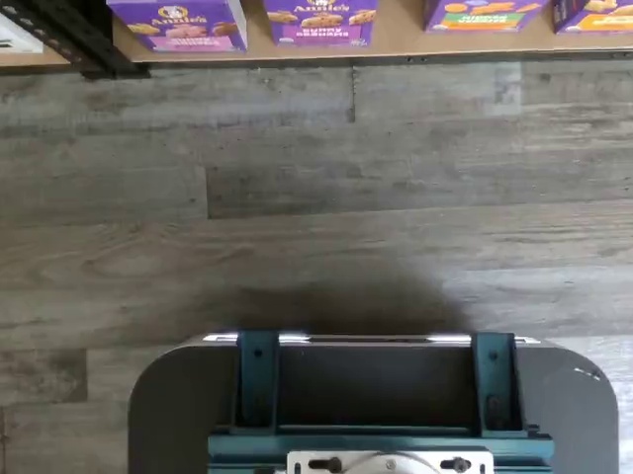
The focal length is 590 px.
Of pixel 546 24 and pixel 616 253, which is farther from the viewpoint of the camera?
pixel 616 253

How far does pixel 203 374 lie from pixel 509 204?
0.566 m

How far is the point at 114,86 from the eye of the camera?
950mm

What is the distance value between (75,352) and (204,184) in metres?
0.333

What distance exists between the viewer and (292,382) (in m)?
0.611

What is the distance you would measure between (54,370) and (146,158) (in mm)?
364

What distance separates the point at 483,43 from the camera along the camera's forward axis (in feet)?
2.881

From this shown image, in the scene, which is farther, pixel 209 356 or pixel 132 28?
pixel 132 28

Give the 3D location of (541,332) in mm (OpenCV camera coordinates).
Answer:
(338, 132, 937)

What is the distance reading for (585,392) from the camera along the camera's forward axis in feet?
2.030

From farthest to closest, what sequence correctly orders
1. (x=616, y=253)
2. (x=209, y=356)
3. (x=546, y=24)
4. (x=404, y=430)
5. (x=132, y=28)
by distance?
1. (x=616, y=253)
2. (x=546, y=24)
3. (x=132, y=28)
4. (x=209, y=356)
5. (x=404, y=430)

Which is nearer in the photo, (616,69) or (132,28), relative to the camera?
(132,28)

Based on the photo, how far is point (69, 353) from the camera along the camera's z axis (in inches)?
37.20

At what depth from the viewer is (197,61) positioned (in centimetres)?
89.5

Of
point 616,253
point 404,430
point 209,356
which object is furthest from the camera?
point 616,253

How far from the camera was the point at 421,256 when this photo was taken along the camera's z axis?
3.081ft

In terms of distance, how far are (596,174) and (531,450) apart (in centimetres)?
54.2

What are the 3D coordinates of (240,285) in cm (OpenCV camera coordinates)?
(-13.3, 6.1, 94.3)

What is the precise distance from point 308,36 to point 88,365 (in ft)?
1.979

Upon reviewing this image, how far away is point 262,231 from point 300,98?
22.0 centimetres

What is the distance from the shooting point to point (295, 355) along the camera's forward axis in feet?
2.009

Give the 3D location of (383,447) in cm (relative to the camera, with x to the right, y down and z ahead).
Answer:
(5.3, 18.2, 54.5)

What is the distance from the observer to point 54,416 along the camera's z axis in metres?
0.943
